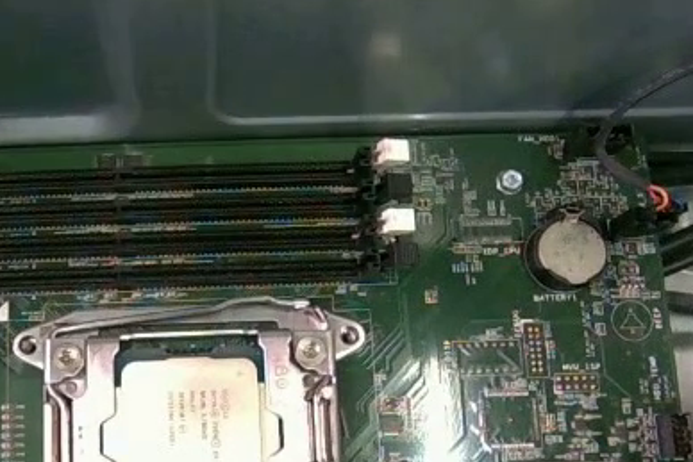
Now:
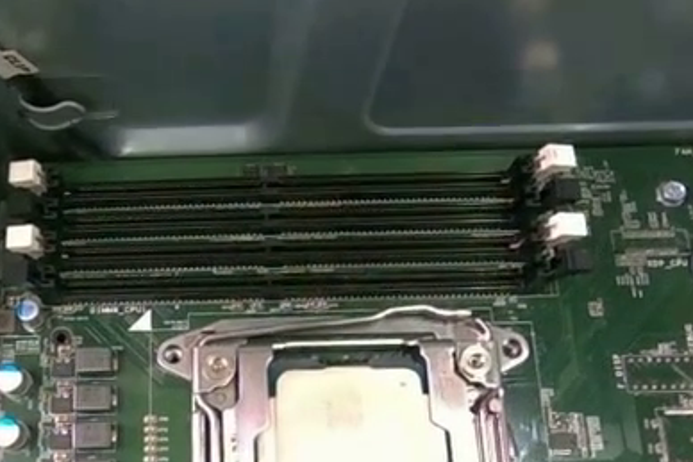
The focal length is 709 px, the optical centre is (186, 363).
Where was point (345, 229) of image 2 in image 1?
[196, 219]
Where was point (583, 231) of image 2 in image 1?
[411, 225]
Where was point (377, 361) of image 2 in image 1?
[221, 350]
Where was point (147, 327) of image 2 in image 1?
[4, 318]
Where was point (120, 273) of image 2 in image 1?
out of view
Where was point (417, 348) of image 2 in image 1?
[256, 338]
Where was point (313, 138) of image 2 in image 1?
[166, 127]
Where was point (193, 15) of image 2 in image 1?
[14, 22]
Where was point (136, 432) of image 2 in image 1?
out of view
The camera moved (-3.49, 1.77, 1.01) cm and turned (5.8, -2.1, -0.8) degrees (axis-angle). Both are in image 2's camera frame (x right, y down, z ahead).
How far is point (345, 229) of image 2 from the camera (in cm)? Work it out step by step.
Match in image 1: (196, 219)
Lens distortion: small
Corrected for the turn = (196, 219) rotated by (-5.8, 2.1, 0.8) degrees = (223, 293)
Disparity in x = 223 - 345 = -122 px
Pixels from centre = 223 - 186 = 37 px
Depth = (focal length * move right - pixels from centre * move ahead) / disparity = (709 * (-3.49) - 37 * 1.01) / (-122) = (-2474.41 - 37.37) / (-122) = -2511.78 / (-122) = 20.6 cm
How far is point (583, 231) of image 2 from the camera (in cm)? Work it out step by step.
Match in image 1: (411, 225)
Lens distortion: small
Corrected for the turn = (411, 225) rotated by (-5.8, 2.1, 0.8) degrees = (438, 300)
Disparity in x = 438 - 583 = -145 px
Pixels from centre = 438 - 186 = 252 px
Depth = (focal length * move right - pixels from centre * move ahead) / disparity = (709 * (-3.49) - 252 * 1.01) / (-145) = (-2474.41 - 254.52) / (-145) = -2728.93 / (-145) = 18.8 cm
